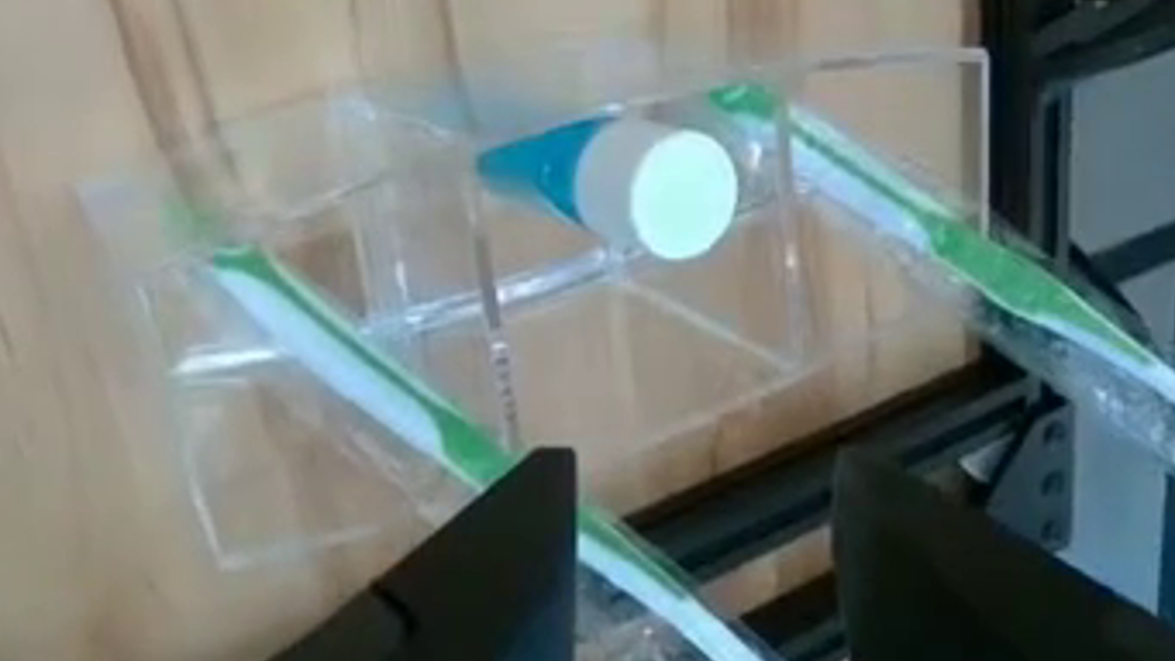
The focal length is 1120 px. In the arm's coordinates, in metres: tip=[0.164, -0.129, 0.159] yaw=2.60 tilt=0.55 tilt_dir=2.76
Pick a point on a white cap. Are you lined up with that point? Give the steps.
White cap: at (656, 173)
Spot straight below the gripper: (253, 206)
Gap right in the picture ≈ 0.045 m
Gap up in the picture ≈ 0.017 m
Picture right, in the arm's axes = (cos(yaw), sin(yaw)) = (cos(2.60), sin(2.60)) = (-0.857, 0.516)
Picture up, in the arm's axes = (-sin(yaw), cos(yaw)) = (-0.516, -0.857)
Move = gap right × picture right + gap up × picture up = 0.045 × (-0.857, 0.516) + 0.017 × (-0.516, -0.857) = (-0.047, 0.009) m
Target = tip + move = (0.164, -0.129) + (-0.047, 0.009) = (0.117, -0.120) m
Distance to move = √((-0.047)² + 0.009²) = 0.048 m
Lined up (within 0.02 m)? 0.048 ≥ 0.02, so no
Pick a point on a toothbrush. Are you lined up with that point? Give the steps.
Toothbrush: at (863, 184)
Spot straight below the gripper: (253, 206)
Gap right in the picture ≈ 0.119 m
Gap up in the picture ≈ 0.004 m
Picture right, in the arm's axes = (cos(yaw), sin(yaw)) = (cos(2.60), sin(2.60)) = (-0.857, 0.516)
Picture up, in the arm's axes = (-sin(yaw), cos(yaw)) = (-0.516, -0.857)
Move = gap right × picture right + gap up × picture up = 0.119 × (-0.857, 0.516) + 0.004 × (-0.516, -0.857) = (-0.104, 0.058) m
Target = tip + move = (0.164, -0.129) + (-0.104, 0.058) = (0.060, -0.071) m
Distance to move = √((-0.104)² + 0.058²) = 0.119 m
Lined up (within 0.02 m)? 0.119 ≥ 0.02, so no
